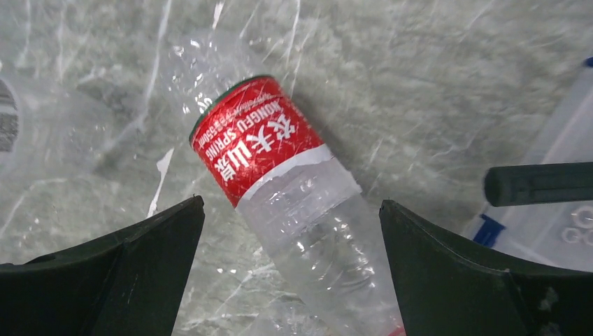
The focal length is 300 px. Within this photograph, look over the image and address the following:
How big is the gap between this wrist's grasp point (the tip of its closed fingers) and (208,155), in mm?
53

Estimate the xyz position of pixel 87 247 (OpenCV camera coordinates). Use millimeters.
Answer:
(-62, 23, 87)

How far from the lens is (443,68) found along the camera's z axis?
18.9 centimetres

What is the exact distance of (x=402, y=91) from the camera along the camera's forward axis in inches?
7.67

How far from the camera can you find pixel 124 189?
0.792ft

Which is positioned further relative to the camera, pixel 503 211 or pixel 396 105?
pixel 396 105

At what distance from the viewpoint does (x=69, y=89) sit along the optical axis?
0.245 meters

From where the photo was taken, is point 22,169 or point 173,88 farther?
point 22,169

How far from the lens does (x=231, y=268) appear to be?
8.97 inches

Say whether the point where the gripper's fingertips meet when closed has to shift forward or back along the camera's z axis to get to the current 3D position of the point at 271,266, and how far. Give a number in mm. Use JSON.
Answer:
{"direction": "forward", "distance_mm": 72}

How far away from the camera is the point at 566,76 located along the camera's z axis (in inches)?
6.93

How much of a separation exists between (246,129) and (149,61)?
0.427ft

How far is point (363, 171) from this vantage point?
0.667 ft

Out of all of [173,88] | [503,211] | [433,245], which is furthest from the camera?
[173,88]

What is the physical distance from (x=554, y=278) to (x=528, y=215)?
0.418 feet

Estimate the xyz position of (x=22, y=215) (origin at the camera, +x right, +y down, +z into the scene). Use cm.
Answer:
(-24.6, 4.3, 26.4)

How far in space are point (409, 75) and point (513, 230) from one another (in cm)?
10.7

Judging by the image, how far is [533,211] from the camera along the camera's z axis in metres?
0.148

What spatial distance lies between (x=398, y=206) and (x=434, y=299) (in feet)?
0.157

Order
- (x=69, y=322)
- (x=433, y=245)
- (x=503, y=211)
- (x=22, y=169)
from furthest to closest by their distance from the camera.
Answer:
(x=22, y=169) > (x=503, y=211) > (x=433, y=245) > (x=69, y=322)

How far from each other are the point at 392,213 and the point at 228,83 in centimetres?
14.9

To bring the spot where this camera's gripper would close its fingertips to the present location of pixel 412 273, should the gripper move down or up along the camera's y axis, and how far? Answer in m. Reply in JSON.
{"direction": "down", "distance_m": 0.018}

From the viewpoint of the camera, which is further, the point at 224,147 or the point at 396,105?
the point at 396,105

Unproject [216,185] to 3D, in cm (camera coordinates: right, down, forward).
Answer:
(-6.4, 1.4, 22.5)

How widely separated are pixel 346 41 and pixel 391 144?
7.4cm

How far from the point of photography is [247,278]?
0.740 ft

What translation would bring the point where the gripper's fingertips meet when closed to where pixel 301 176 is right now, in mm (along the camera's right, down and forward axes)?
(5, -14, 9)
